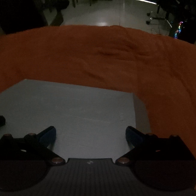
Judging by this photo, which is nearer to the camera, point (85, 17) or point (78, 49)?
point (78, 49)

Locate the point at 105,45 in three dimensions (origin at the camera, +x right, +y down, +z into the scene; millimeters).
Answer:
(30, -211, 414)

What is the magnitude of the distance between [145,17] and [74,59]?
75.21 inches

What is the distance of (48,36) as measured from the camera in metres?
0.389

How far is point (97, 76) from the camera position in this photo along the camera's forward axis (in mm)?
369

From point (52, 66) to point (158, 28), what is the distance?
201.7 centimetres

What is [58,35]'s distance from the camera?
40.1cm

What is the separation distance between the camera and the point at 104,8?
52.97 inches

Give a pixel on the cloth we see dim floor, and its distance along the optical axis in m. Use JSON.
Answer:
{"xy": [103, 13], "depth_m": 1.330}

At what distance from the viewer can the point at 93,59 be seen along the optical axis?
1.306 feet

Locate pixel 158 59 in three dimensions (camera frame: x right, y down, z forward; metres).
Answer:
(0.266, -0.169, 0.419)

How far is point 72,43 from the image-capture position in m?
0.401

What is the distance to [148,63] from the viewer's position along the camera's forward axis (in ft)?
1.326

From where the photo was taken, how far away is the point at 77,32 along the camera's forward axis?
0.422 meters

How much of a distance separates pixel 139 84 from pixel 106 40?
22.3 centimetres

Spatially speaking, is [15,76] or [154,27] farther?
[154,27]

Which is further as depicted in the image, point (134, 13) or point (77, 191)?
point (134, 13)

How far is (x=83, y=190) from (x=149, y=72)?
43.7 cm
